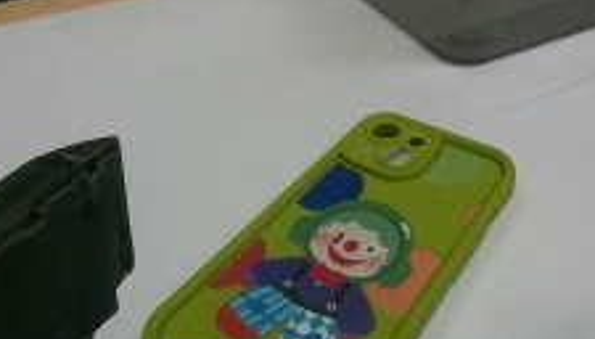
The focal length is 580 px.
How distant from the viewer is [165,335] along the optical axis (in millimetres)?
191

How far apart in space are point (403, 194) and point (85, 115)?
0.584ft

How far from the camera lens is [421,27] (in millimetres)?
332

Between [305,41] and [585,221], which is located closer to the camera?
[585,221]

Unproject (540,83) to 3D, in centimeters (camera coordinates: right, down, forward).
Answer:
(13.2, -4.7, 29.7)

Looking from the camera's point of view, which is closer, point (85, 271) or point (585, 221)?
point (85, 271)

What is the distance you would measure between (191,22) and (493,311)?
27.5 cm

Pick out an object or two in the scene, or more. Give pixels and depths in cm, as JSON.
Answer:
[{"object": "case", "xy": [334, 282], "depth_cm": 20.0}]

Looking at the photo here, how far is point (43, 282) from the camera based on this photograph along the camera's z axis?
72mm

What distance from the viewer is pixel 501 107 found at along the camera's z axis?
0.933ft

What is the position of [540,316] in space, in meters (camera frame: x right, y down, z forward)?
(0.084, 0.051, 0.193)

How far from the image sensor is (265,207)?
0.247 meters

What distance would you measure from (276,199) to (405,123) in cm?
7.3

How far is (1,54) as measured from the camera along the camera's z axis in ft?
1.221

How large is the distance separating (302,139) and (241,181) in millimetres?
39

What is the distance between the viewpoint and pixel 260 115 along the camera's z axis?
298mm

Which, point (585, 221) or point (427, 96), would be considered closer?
point (585, 221)

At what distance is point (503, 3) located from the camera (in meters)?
0.294
